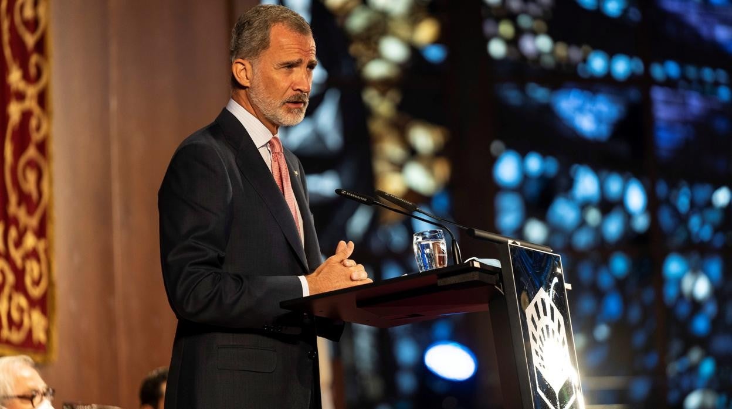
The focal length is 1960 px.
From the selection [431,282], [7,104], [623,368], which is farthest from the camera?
[623,368]

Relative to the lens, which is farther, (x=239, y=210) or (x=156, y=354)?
(x=156, y=354)

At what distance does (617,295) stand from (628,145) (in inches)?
43.7

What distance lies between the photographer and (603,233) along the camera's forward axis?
42.0 ft

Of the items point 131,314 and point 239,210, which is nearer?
point 239,210

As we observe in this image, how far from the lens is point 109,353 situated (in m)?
8.77

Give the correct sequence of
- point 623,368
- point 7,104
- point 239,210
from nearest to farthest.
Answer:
1. point 239,210
2. point 7,104
3. point 623,368

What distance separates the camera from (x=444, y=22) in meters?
12.7

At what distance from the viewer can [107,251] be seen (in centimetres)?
885

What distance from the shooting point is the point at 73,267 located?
27.7ft

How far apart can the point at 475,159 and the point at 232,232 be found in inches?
312

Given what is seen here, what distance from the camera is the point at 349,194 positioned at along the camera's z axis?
4328 mm

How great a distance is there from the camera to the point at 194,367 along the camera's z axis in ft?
14.1

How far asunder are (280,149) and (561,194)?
803cm

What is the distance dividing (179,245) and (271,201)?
36 cm

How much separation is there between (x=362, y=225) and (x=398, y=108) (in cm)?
89

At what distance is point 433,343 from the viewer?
11992 millimetres

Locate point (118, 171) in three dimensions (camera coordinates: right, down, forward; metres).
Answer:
(-1.15, -0.15, 9.16)

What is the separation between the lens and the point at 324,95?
12430mm

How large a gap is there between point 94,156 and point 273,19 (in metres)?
4.10

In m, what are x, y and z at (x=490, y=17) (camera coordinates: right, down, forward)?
(0.81, -1.21, 12.77)

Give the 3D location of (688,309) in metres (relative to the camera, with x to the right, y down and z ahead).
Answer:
(2.09, 0.68, 12.71)
